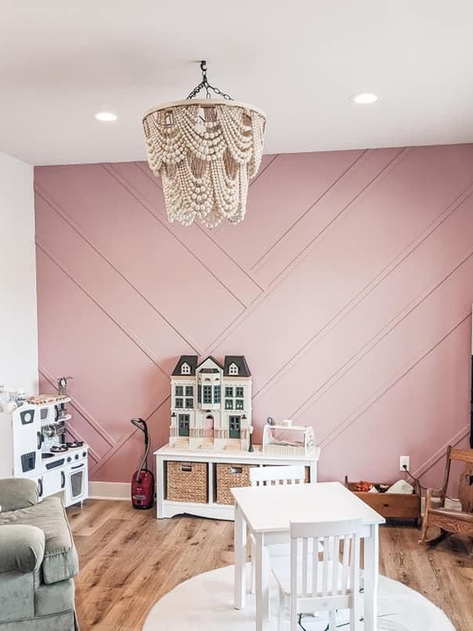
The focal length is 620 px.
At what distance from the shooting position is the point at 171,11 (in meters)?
2.52

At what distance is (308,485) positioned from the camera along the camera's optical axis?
341 centimetres

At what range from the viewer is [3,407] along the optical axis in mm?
4465

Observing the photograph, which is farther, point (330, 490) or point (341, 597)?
point (330, 490)

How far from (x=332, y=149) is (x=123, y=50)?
2225 millimetres

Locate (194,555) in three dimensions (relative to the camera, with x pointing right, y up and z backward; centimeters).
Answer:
(-27, -155, -397)

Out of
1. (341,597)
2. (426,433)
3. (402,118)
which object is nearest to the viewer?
(341,597)

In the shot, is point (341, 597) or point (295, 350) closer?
point (341, 597)

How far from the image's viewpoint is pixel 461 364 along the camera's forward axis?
15.2 ft

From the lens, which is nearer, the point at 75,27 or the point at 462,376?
the point at 75,27

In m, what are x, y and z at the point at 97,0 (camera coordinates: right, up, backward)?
(-0.53, 1.22, -2.43)

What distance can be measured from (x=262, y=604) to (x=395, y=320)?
2.63m

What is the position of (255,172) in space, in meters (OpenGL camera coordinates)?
(0.09, 0.67, -2.92)

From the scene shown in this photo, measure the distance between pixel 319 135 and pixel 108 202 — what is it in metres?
1.85

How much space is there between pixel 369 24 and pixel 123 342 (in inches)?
129

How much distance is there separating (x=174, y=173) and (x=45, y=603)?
197 cm

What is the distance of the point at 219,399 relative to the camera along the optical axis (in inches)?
189

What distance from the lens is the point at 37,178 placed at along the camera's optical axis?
5237mm

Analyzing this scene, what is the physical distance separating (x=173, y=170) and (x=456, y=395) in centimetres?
301

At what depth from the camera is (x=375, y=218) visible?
4.75 m

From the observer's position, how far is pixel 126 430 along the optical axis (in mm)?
5176

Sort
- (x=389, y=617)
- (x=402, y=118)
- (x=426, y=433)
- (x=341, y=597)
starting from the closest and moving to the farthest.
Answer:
(x=341, y=597)
(x=389, y=617)
(x=402, y=118)
(x=426, y=433)

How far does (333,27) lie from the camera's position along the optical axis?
8.73 ft
